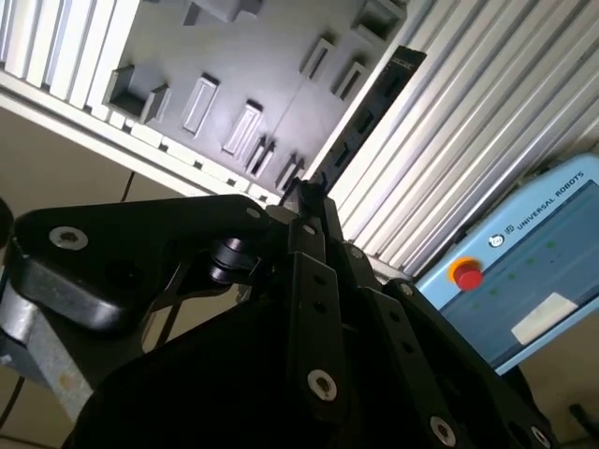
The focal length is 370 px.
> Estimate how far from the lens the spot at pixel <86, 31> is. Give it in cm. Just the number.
33.3
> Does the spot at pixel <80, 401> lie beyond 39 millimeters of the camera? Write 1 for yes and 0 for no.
1
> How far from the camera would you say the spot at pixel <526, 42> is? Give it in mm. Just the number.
345
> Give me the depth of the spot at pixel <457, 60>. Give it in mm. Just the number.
352
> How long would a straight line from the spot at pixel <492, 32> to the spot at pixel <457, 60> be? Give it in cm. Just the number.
3.7
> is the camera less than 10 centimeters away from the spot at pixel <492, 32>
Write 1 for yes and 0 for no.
0
